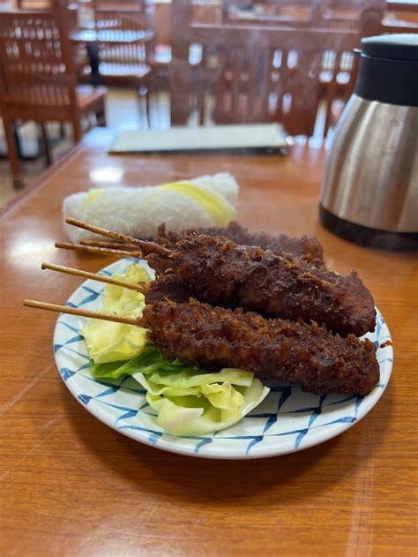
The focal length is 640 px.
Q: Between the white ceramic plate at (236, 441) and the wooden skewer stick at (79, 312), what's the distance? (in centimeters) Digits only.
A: 10.1
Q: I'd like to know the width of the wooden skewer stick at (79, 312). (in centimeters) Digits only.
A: 0.3
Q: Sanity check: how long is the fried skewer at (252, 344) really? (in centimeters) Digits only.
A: 17.3
